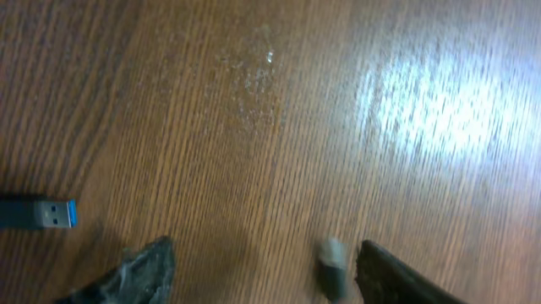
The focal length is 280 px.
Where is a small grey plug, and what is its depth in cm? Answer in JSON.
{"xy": [331, 266], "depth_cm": 14.4}
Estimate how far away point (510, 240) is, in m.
0.159
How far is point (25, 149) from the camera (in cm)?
12.3
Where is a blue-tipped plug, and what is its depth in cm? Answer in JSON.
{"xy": [42, 213], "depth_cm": 11.6}
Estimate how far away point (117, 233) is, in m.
0.129
